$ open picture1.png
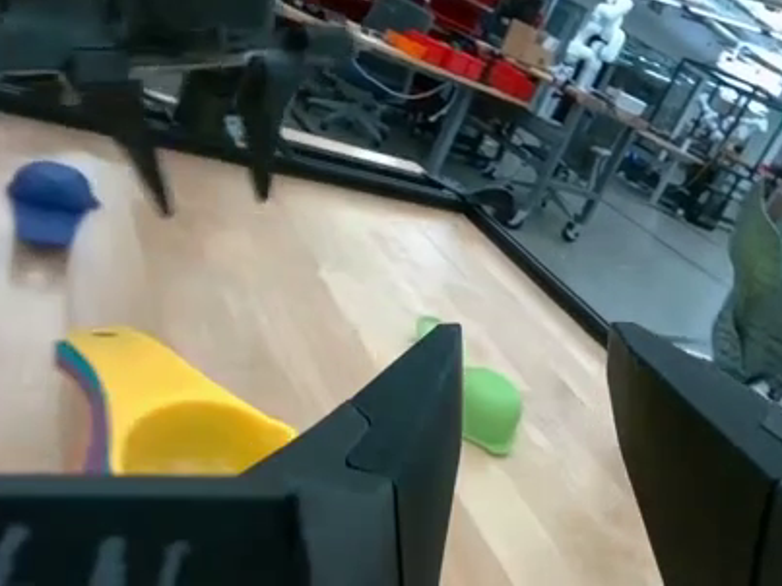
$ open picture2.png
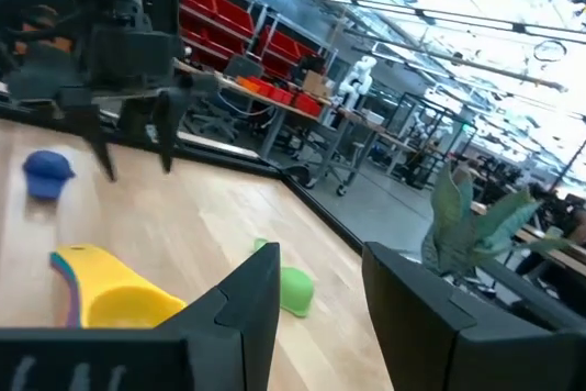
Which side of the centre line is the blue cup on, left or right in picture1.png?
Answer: Left
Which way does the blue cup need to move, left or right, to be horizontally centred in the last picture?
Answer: Right
